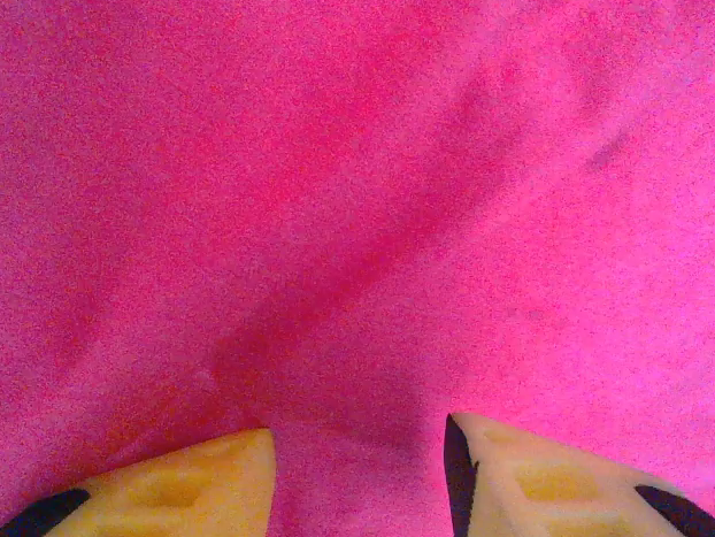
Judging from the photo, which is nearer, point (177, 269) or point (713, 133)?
point (177, 269)

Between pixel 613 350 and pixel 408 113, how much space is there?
0.272ft

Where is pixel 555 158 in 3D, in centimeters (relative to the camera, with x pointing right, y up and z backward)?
(4.0, 2.3, -9.2)

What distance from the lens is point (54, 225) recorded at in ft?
0.230

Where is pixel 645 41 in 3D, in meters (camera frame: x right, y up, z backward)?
(0.057, 0.045, -0.089)

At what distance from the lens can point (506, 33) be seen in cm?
8.1

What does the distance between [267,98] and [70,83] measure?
2.8 centimetres

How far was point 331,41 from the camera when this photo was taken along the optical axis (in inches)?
2.87

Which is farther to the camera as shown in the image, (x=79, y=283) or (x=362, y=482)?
(x=362, y=482)

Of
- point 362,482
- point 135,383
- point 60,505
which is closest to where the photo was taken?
point 60,505

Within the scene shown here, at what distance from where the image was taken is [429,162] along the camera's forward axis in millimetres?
83

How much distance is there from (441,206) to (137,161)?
5.3 centimetres

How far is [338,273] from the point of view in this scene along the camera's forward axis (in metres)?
0.085

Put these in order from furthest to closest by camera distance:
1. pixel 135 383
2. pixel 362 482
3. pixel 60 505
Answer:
pixel 362 482
pixel 135 383
pixel 60 505

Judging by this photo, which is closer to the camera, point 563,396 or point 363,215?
point 363,215

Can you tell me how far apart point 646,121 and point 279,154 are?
0.078m

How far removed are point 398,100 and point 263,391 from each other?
61mm

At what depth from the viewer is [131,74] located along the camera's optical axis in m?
0.066

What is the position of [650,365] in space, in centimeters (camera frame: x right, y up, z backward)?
(7.9, -2.6, -12.2)

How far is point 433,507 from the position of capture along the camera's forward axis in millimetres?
118

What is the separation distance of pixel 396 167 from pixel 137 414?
6.7cm

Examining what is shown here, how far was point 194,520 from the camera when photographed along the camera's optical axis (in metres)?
0.058

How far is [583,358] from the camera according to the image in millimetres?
114
